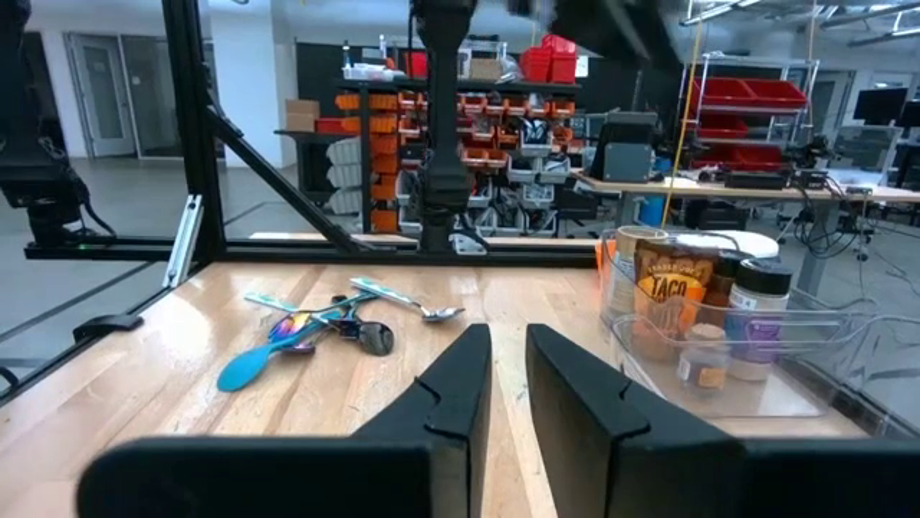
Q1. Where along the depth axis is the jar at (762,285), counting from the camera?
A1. Depth: 16.6 in.

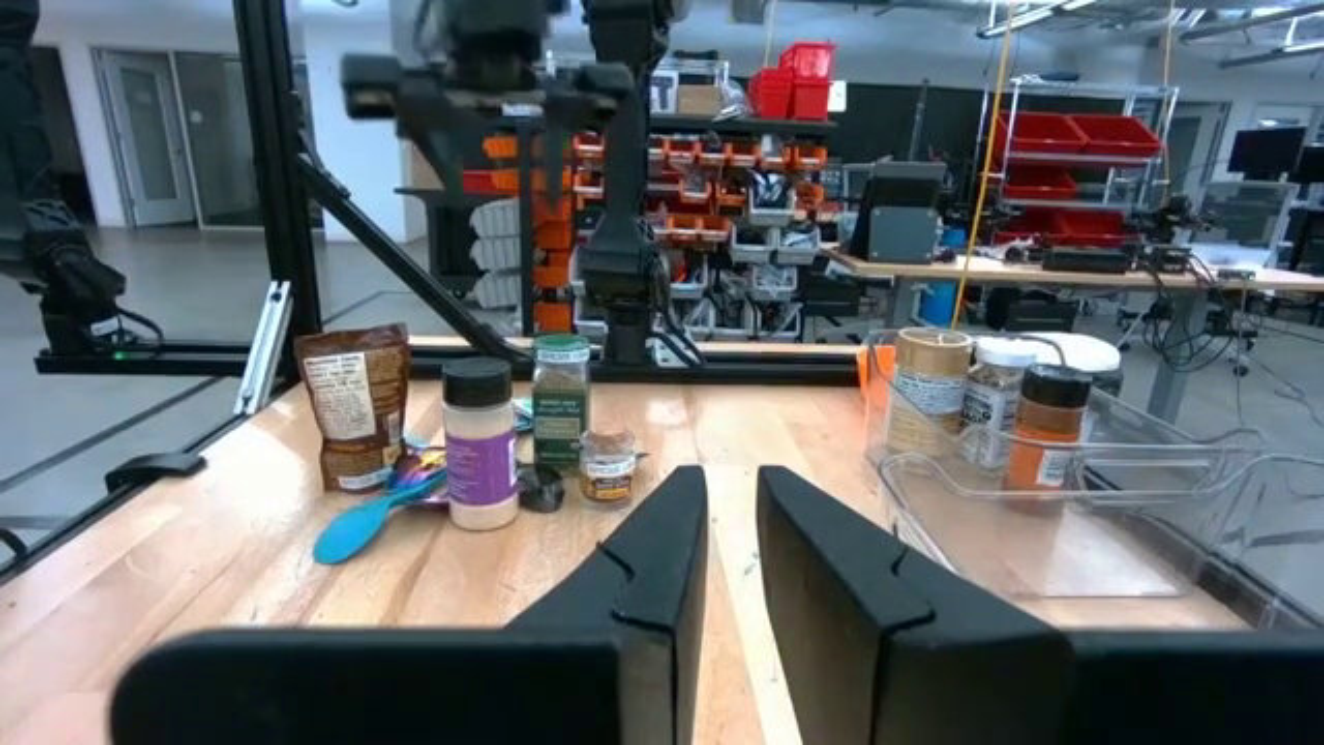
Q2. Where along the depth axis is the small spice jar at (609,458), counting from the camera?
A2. Depth: 18.6 in.

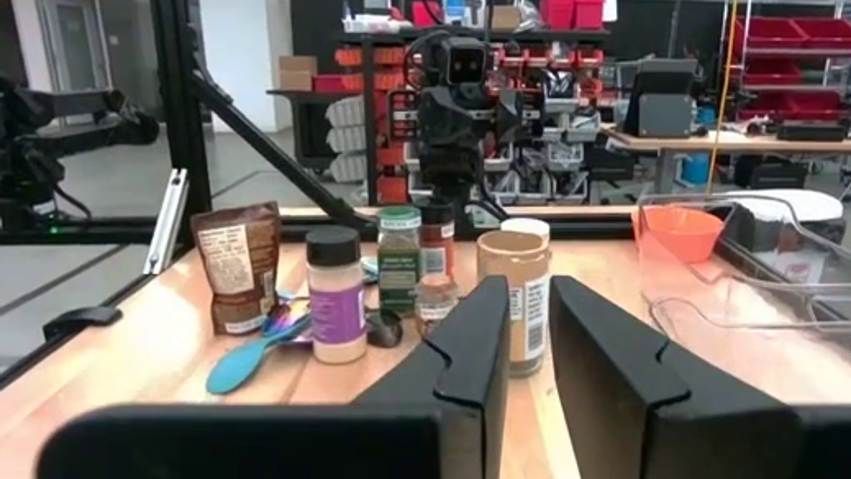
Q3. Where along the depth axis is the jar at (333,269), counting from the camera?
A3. Depth: 16.8 in.

